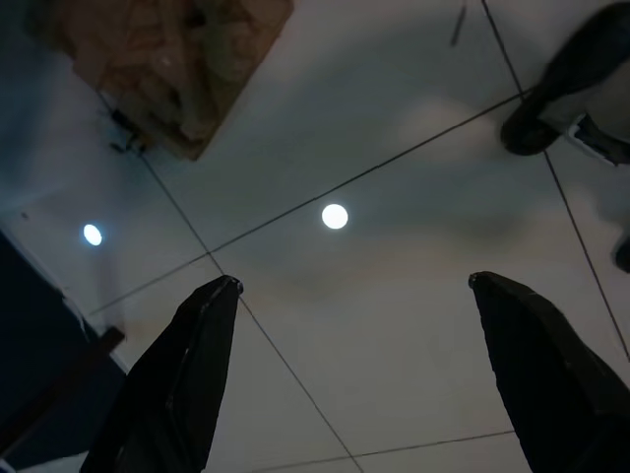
The image puts the surface at column 205, row 69 at a depth of 61 centimetres.
The image puts the surface at column 42, row 58 at a depth of 78 centimetres.
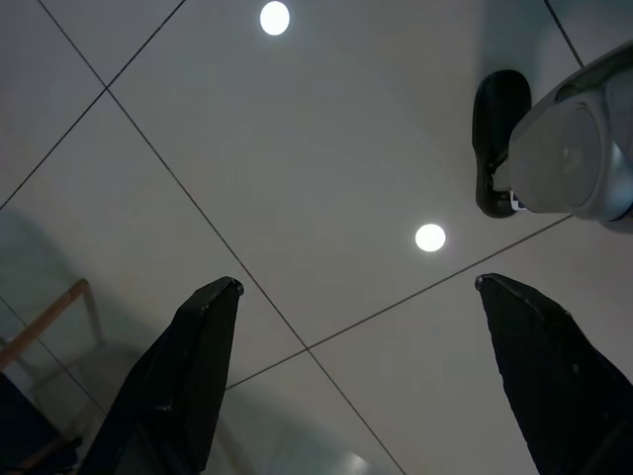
The image puts the surface at column 541, row 22 at a depth of 53 centimetres.
The image puts the surface at column 162, row 47 at a depth of 64 centimetres.
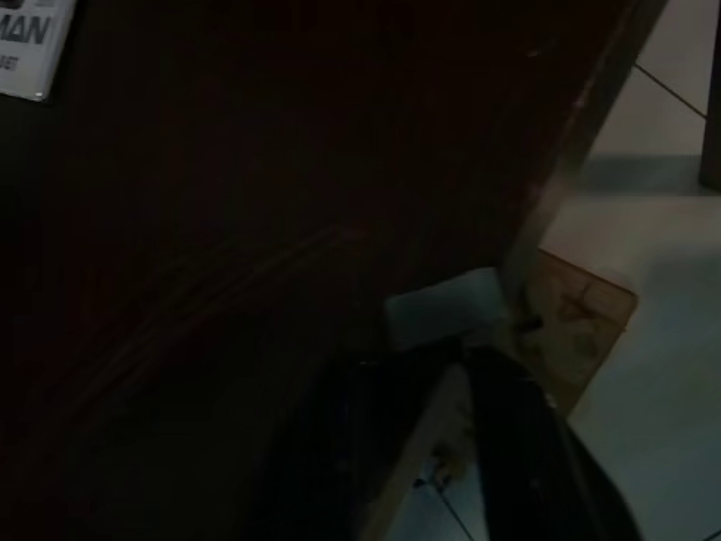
The image puts the surface at column 305, row 55 at a depth of 15 centimetres.
The image puts the surface at column 170, row 31 at a depth of 18 centimetres.
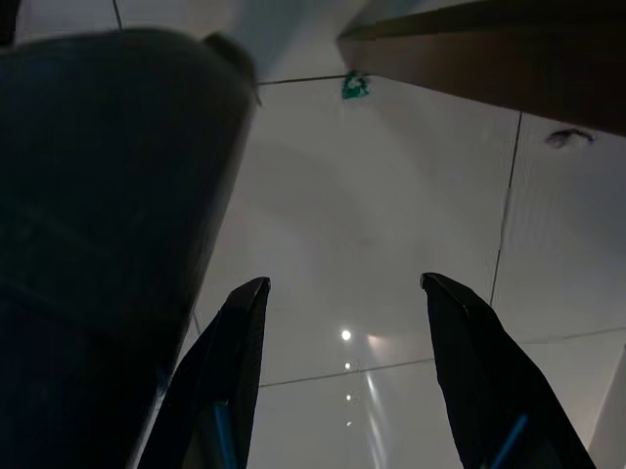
The image puts the surface at column 498, row 235 at a depth of 81 centimetres.
The image puts the surface at column 385, row 358 at a depth of 89 centimetres.
